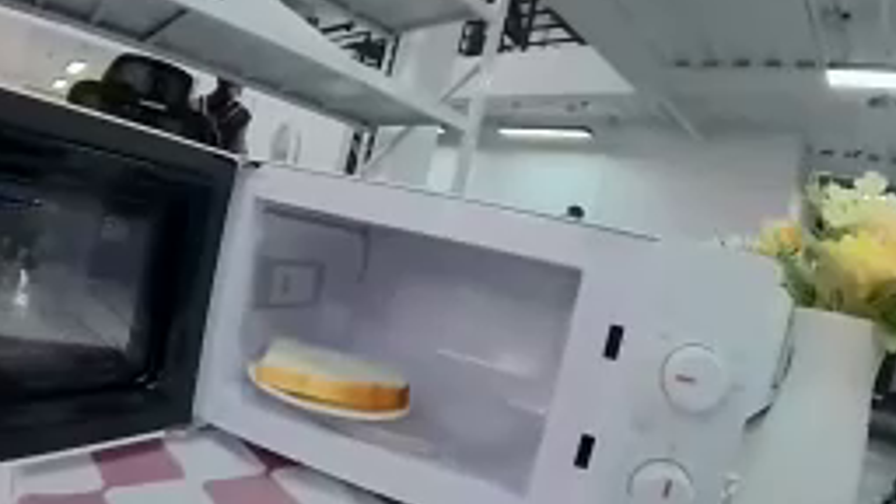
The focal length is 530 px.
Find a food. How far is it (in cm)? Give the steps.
Location: (330, 386)
Edge pixels: (259, 360), (408, 401)
Size in pixels = sqrt((408 - 259)**2 + (401 - 360)**2) = 155 px
Actual size ~ 12.9 cm
Distance from the camera = focal length * actual size / size in pixels = 530 * 12.9 / 155 = 44.1 cm
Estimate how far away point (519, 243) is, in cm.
36.5
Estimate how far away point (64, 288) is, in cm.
31.1
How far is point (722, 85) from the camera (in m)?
3.65
